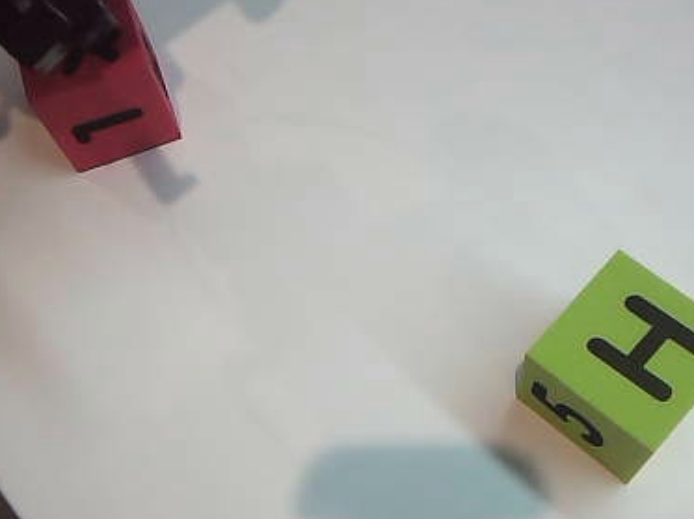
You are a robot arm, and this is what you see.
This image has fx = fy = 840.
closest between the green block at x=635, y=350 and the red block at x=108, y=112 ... The green block.
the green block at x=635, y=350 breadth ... 0.050 meters.
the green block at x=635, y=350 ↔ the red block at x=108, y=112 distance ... 0.234 meters.
